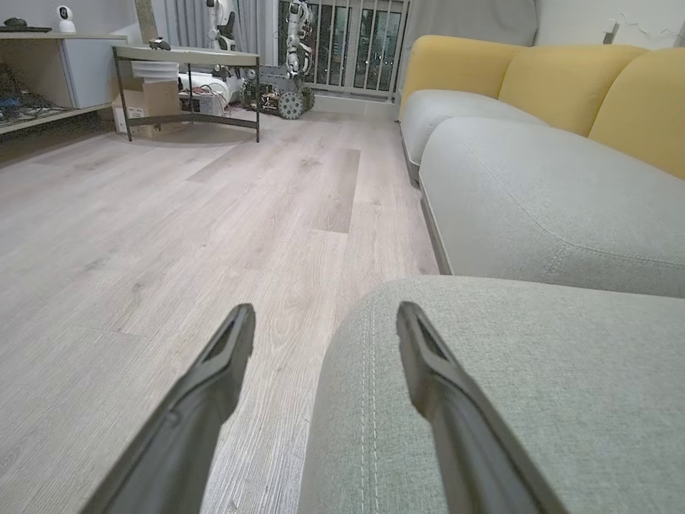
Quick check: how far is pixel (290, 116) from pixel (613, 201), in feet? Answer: Roughly 8.8 ft.
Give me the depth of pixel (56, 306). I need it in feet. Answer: Roughly 2.5 ft.
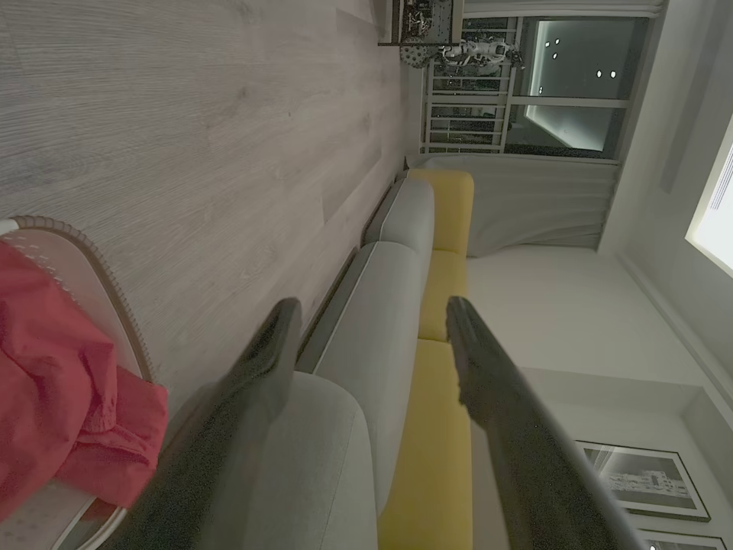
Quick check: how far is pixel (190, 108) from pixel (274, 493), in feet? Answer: Roughly 2.1 ft.
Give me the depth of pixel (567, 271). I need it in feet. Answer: Roughly 11.5 ft.
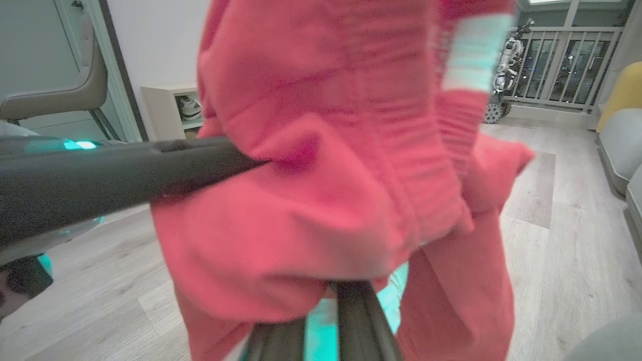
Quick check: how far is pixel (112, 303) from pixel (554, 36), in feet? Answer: Roughly 13.9 ft.
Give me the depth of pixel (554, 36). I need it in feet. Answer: Roughly 8.6 ft.
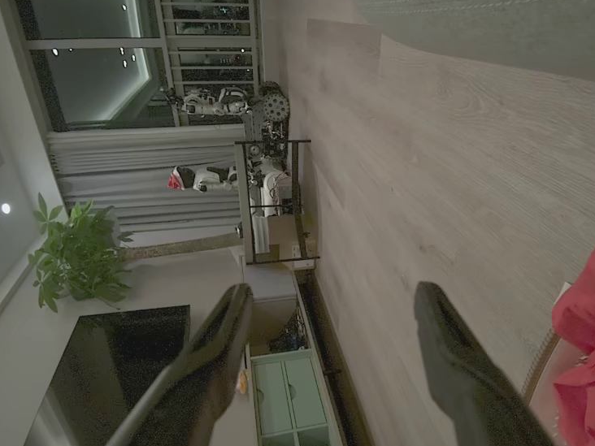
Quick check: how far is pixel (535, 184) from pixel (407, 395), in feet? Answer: Roughly 3.0 ft.
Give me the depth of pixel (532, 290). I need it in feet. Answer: Roughly 2.1 ft.
